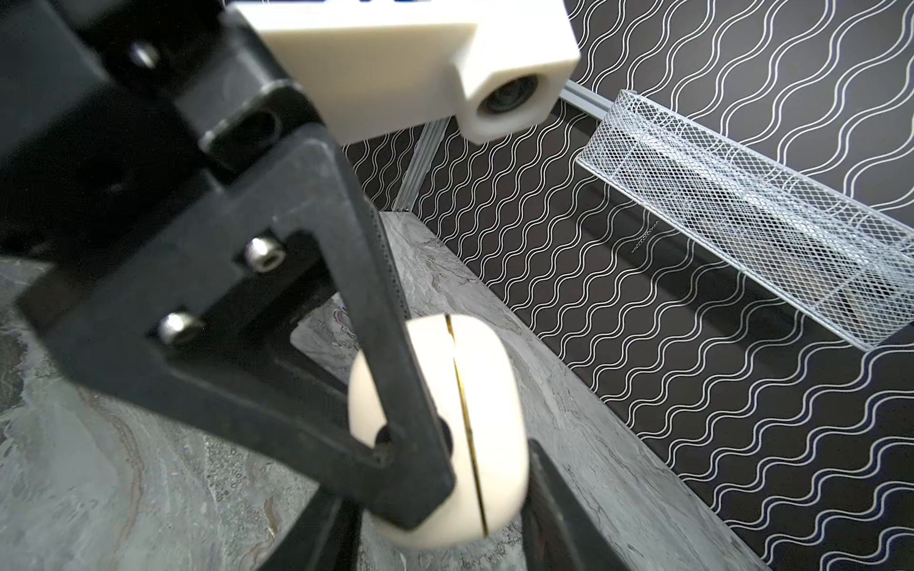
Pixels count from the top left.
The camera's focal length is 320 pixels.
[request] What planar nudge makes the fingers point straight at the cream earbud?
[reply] Move 0.2 cm to the right and 4.0 cm up.
